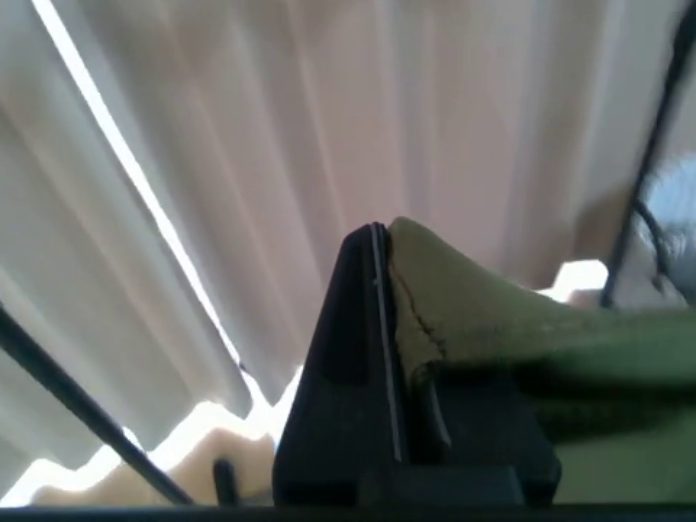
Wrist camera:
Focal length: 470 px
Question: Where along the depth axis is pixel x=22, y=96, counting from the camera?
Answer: Pixel x=22, y=96 is at a depth of 0.555 m.

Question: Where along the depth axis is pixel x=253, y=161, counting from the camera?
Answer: Pixel x=253, y=161 is at a depth of 0.692 m.

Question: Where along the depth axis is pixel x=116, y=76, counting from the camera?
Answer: Pixel x=116, y=76 is at a depth of 0.563 m.

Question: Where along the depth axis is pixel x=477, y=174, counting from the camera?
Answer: Pixel x=477, y=174 is at a depth of 0.853 m.

